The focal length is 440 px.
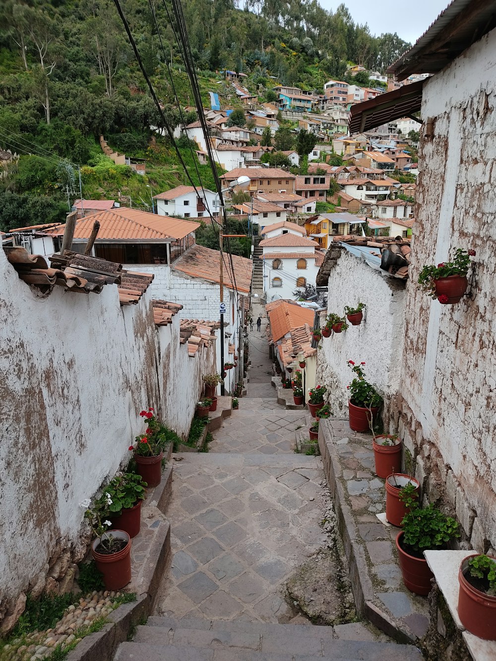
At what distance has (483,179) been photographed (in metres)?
3.38

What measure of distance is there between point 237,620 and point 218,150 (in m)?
66.1

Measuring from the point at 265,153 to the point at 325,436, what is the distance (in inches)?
2663

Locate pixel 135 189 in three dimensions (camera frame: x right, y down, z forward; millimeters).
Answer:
(-11519, -14431, 44688)

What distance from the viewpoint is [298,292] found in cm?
4125

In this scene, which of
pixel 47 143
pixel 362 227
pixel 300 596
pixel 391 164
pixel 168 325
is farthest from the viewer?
pixel 391 164

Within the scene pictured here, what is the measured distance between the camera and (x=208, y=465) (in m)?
7.12

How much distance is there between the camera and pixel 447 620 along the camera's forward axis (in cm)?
318

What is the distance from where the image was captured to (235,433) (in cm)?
1071

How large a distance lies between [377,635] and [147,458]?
3111 mm

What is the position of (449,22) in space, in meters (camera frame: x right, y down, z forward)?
(1.53, -2.34, 3.32)

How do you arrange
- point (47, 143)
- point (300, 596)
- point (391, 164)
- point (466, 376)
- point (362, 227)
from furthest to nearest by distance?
point (391, 164), point (362, 227), point (47, 143), point (300, 596), point (466, 376)

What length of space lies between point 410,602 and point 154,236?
15364 mm

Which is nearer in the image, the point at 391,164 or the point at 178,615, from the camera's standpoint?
the point at 178,615

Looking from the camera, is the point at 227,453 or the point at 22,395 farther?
the point at 227,453

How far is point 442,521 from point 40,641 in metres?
3.18

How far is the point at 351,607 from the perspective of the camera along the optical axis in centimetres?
421

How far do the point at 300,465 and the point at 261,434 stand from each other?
11.3 ft

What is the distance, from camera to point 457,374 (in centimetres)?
380

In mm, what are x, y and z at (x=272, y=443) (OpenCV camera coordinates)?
(547, 2560, 9953)

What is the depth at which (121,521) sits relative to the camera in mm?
4367

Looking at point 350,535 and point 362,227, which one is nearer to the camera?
point 350,535

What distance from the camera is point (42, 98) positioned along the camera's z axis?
155 ft
